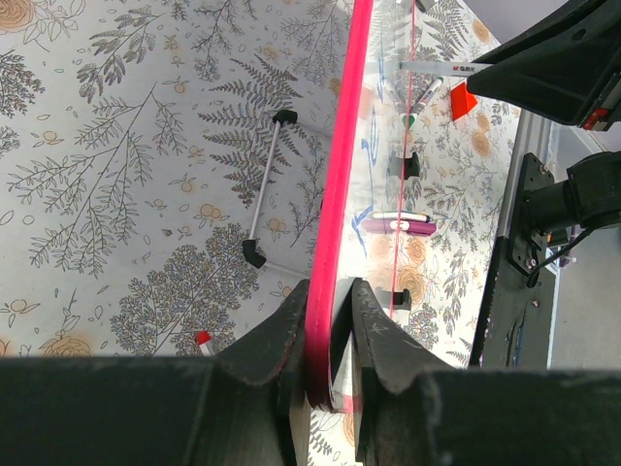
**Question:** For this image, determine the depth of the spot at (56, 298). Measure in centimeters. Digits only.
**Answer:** 27.8

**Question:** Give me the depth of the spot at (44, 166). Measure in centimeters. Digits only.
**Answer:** 29.4

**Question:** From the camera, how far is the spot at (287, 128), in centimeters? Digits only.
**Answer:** 40.7

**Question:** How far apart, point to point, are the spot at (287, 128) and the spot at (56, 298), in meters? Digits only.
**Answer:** 0.240

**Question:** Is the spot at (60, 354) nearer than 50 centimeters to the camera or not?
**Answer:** yes

